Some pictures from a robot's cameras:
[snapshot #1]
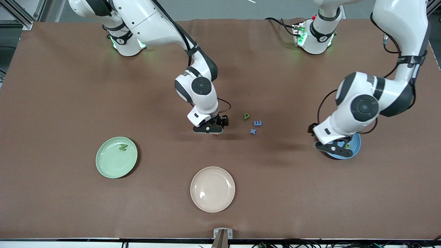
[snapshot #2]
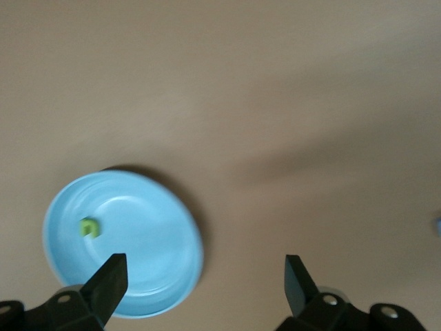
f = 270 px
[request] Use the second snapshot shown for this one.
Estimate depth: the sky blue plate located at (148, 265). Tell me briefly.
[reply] Maybe 35.0 centimeters.
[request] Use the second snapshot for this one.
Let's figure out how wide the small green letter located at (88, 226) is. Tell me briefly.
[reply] Around 2.6 centimeters across.
